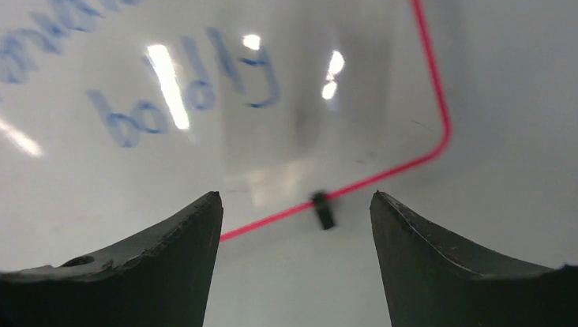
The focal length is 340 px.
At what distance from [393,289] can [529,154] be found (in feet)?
0.767

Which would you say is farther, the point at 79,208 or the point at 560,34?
the point at 79,208

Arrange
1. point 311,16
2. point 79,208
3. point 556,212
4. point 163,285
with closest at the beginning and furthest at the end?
point 163,285
point 311,16
point 556,212
point 79,208

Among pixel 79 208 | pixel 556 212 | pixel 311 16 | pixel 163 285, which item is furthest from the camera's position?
pixel 79 208

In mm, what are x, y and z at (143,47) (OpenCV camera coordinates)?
(-102, -81, 239)

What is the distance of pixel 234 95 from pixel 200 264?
0.162 metres

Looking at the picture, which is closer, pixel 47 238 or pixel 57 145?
pixel 57 145

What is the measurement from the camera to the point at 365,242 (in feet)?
0.932

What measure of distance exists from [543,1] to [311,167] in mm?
211

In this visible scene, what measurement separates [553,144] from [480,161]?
0.061 meters

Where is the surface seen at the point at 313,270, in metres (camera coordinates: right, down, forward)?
(0.021, 0.090, 0.286)

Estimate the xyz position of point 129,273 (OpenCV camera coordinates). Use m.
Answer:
(-0.032, 0.022, 0.069)

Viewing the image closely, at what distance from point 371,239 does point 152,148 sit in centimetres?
19.2

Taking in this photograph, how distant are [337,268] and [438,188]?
109 mm

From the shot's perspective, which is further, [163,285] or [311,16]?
[311,16]

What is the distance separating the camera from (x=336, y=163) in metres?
0.277

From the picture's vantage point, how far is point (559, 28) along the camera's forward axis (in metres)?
0.247

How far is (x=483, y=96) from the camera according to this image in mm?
257

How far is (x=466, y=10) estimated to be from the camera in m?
0.232

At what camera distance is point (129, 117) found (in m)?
0.258

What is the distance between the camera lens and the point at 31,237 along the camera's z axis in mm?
297

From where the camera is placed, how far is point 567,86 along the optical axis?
26.6cm

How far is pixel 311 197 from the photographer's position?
288mm
